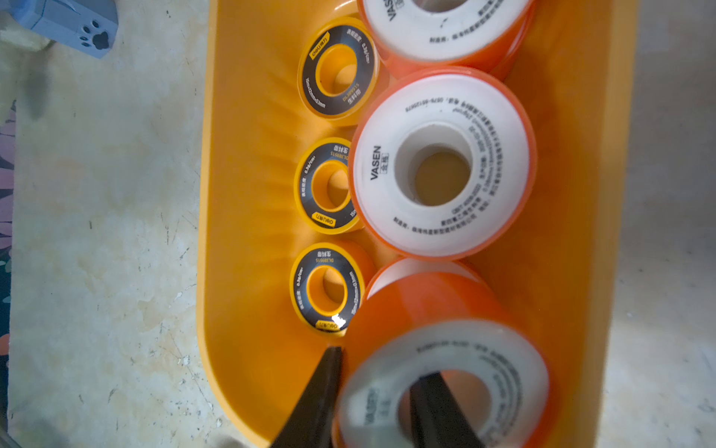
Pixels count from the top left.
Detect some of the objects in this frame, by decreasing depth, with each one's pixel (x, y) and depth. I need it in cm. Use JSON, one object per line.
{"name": "small yellow tape roll", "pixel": [328, 281], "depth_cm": 15.3}
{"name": "small yellow tape roll", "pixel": [322, 198], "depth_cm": 15.1}

